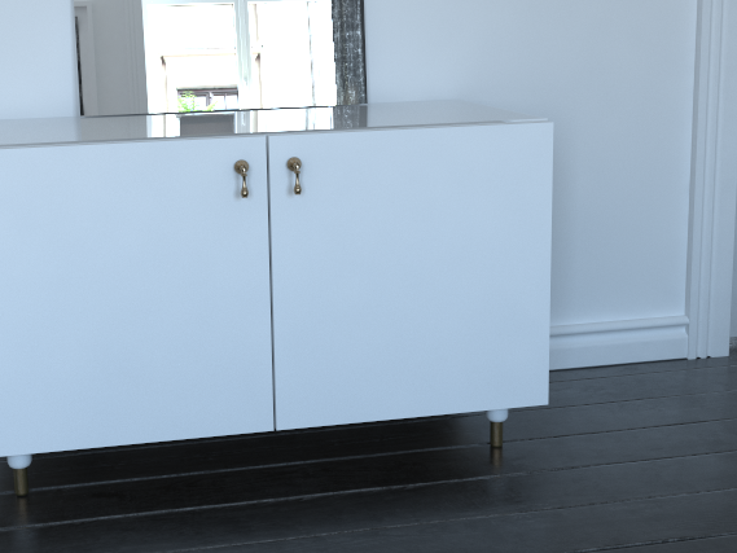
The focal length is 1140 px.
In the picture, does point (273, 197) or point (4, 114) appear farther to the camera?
point (4, 114)

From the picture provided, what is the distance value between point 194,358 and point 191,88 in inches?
28.4

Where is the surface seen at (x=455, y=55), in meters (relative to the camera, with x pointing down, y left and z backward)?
(-0.56, -0.22, -2.87)

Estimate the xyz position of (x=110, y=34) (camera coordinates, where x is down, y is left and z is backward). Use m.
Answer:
(-0.57, 0.60, -2.60)

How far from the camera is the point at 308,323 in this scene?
2333mm

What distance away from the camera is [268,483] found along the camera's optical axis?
7.88 ft

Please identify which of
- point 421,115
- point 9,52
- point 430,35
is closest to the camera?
point 9,52

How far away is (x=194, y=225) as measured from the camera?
2222 mm

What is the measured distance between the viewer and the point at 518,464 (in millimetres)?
2511

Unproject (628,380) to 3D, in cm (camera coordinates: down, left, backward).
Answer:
(27, -67, -305)

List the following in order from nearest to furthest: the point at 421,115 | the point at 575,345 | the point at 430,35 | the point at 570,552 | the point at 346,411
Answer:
the point at 570,552
the point at 346,411
the point at 430,35
the point at 575,345
the point at 421,115

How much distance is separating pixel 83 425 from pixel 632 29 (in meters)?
1.72

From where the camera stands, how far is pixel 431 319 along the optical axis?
2.40m

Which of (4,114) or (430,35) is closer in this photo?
(4,114)

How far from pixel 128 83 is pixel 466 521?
1.24 meters

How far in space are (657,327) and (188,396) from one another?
144cm

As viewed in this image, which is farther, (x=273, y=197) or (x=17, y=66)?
(x=17, y=66)

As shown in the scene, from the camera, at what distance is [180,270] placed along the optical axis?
7.33 feet

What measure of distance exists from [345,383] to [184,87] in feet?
2.69

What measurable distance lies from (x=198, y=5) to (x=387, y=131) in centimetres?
66

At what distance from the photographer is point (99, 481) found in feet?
7.90

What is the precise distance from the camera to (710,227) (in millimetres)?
3146

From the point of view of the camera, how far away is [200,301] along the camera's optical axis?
2.26 meters
